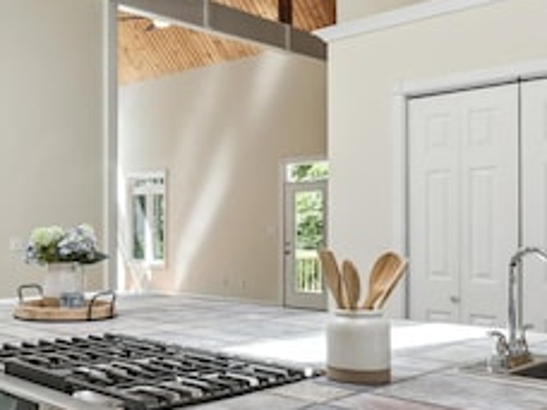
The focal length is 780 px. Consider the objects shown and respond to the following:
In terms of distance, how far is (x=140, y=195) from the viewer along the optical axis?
42.1 feet

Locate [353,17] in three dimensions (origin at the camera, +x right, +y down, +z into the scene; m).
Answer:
(0.46, -1.16, 5.12)

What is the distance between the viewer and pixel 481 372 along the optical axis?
1822 mm

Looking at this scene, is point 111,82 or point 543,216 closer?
point 543,216

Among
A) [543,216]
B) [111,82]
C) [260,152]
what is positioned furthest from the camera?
[260,152]

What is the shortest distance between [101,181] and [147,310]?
13.8 feet

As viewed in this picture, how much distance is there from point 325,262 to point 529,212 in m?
2.65

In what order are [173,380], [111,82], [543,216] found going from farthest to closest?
[111,82] > [543,216] > [173,380]

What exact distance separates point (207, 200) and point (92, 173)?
4973 mm

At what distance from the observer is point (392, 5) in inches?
193

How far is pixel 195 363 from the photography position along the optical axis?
176 cm

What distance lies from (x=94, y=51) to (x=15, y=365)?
18.6 feet

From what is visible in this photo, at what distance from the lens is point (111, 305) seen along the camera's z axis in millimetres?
2684

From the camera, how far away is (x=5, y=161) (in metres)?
6.47

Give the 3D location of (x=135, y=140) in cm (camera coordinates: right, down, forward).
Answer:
(-231, -107, 1284)

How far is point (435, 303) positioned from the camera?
445cm

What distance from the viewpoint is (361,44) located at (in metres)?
4.76

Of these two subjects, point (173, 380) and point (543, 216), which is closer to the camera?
point (173, 380)

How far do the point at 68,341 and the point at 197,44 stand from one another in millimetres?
9870

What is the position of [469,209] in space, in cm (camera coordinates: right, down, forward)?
(97, 3, 430)

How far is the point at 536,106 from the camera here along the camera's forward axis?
159 inches

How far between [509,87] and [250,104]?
7361mm
